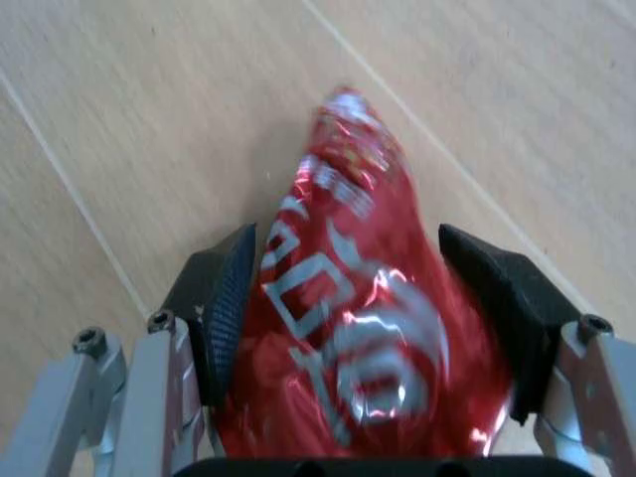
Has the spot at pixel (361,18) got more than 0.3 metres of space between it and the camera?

No.

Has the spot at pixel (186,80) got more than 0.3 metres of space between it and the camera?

No.

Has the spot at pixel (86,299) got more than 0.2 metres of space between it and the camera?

No.

